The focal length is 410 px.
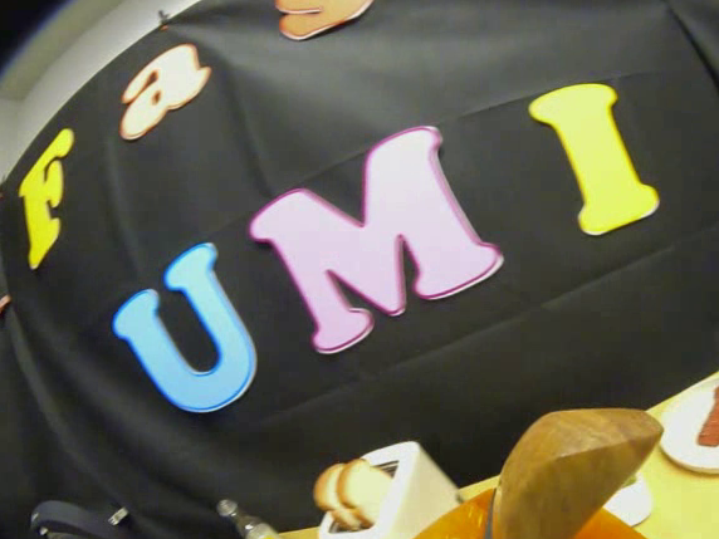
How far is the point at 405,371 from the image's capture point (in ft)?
2.20

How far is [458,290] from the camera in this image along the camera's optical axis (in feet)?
2.13

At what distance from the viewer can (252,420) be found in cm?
73.3

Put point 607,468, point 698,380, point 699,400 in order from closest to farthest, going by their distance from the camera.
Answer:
point 607,468
point 699,400
point 698,380

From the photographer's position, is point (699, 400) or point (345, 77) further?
point (345, 77)

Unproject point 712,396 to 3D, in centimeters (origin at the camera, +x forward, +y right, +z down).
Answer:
(39.2, 49.8, 21.0)

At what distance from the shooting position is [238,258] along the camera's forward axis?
0.71m

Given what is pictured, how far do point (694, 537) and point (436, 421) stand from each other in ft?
1.60

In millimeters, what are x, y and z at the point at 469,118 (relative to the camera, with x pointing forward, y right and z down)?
(641, 166, -300)

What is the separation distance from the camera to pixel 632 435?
0.06 m

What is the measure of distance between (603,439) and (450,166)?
637 millimetres

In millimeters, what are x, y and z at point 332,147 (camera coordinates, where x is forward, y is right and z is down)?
(671, -61, -233)

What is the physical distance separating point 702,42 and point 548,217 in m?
0.63

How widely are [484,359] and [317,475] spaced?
17.25 inches

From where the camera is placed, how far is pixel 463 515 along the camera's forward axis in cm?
10.0

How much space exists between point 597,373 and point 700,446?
0.29 metres

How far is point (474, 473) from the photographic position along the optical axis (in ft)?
2.19

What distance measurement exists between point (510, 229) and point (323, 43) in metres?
0.56

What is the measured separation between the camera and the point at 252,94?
0.69 m

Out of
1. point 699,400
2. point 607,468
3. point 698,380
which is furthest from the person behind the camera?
point 698,380

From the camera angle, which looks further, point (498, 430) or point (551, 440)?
point (498, 430)

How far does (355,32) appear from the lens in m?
0.67
